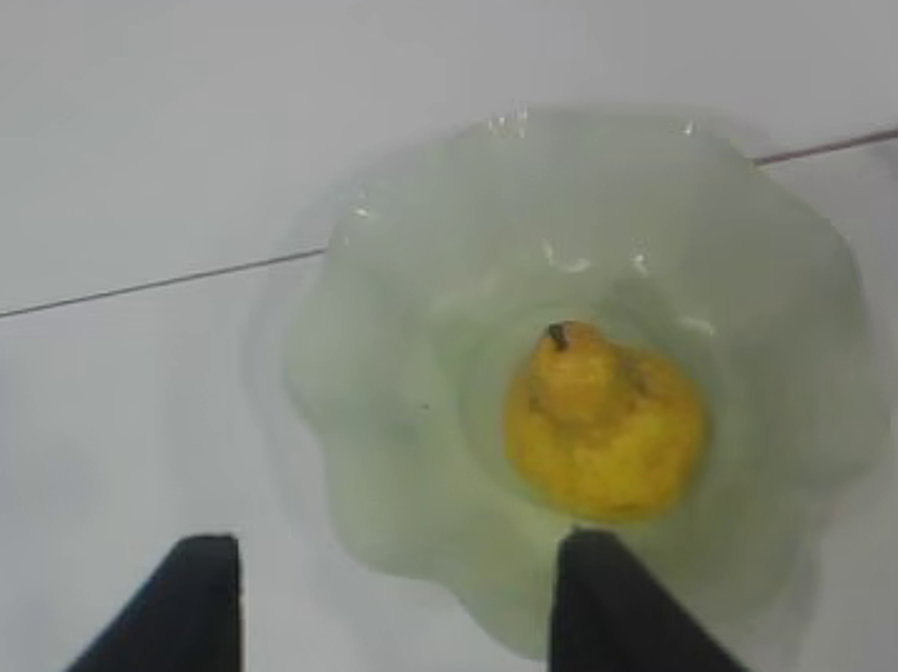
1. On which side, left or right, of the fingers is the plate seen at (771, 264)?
right
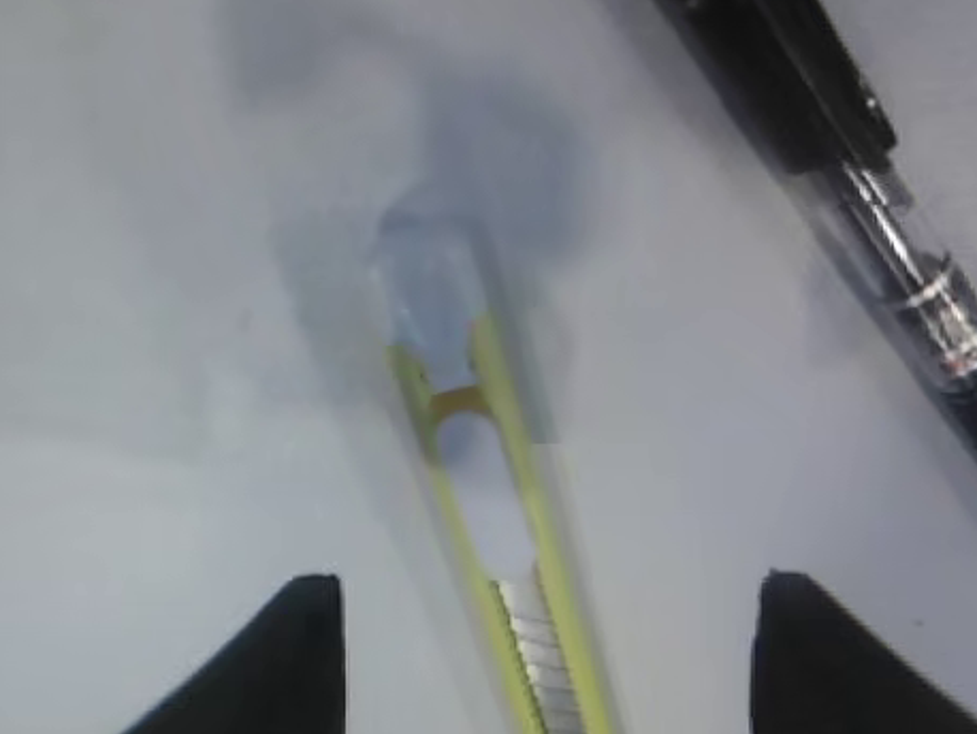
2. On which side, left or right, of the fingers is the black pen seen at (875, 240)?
right
